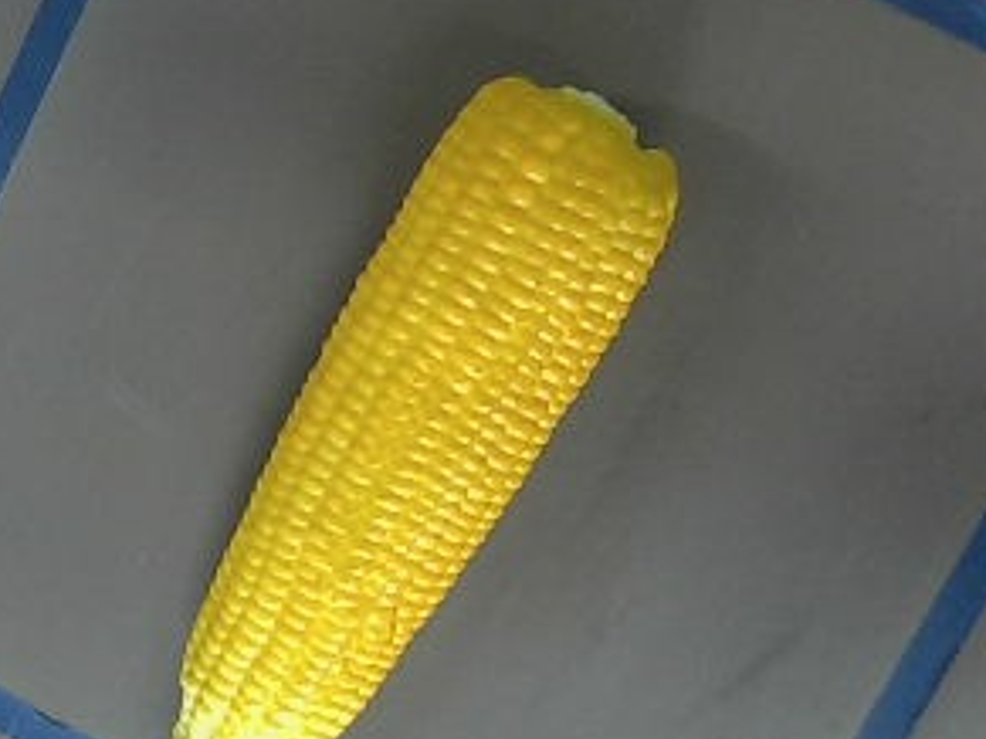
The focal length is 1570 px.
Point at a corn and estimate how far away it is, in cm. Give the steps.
Location: (513, 262)
Edge pixels: (293, 414), (490, 527)
Size in pixels = √((490 − 293)² + (527 − 414)²) = 227 px
True size ≈ 4.7 cm
Distance from the camera = focal length × true size / size in pixels = 1570 × 4.7 / 227 = 32.5 cm
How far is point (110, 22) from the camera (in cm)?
35.8
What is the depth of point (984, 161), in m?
0.334
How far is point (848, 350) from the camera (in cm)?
34.2
